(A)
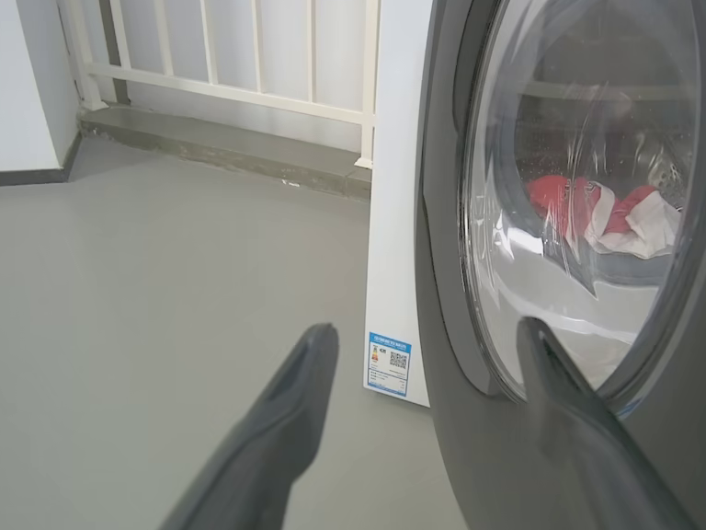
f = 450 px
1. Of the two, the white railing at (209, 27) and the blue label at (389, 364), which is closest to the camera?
the blue label
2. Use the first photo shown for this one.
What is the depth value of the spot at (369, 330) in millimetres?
roughly 637 millimeters
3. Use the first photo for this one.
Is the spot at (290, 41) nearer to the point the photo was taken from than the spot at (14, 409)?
no
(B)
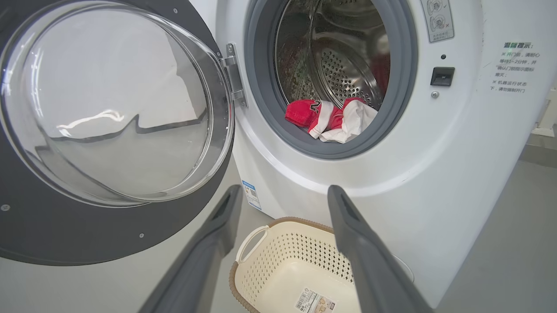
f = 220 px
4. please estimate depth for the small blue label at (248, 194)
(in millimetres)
roughly 696 millimeters
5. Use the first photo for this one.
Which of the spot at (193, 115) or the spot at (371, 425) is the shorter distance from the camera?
the spot at (371, 425)
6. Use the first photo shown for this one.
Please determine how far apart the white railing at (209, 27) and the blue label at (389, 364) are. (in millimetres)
roughly 1065 millimeters
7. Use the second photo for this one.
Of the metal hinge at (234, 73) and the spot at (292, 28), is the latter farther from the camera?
yes
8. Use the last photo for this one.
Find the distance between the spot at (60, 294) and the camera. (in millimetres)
roughly 519 millimeters
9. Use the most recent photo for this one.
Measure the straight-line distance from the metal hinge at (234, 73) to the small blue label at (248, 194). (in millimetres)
roughly 381 millimeters
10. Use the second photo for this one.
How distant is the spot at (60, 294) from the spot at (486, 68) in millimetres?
roughly 940 millimeters
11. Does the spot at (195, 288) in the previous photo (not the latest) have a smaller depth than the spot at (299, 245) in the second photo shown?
no
